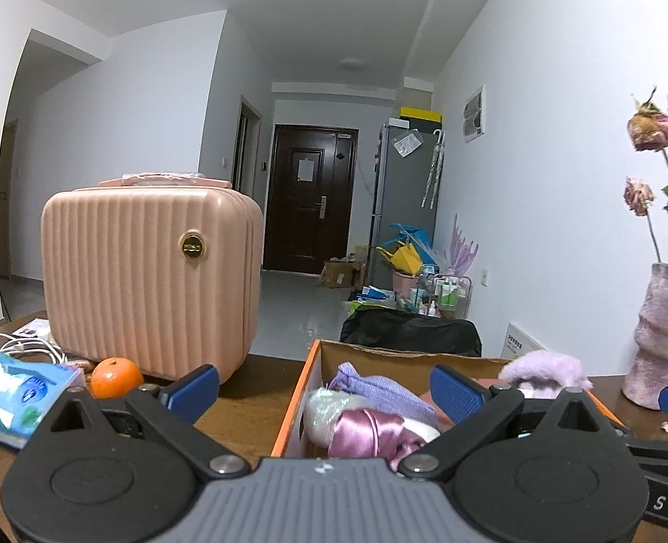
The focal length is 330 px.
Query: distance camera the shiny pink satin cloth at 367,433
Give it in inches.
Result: 8.0 inches.
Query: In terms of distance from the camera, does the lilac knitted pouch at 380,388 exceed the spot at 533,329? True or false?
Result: False.
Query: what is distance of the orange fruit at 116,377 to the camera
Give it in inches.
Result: 11.0 inches.
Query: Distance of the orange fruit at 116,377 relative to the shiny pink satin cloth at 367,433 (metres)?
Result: 0.261 metres.
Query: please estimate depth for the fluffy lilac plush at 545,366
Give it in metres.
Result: 0.249 metres.
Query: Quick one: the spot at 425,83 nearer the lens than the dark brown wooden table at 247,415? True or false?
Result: False.
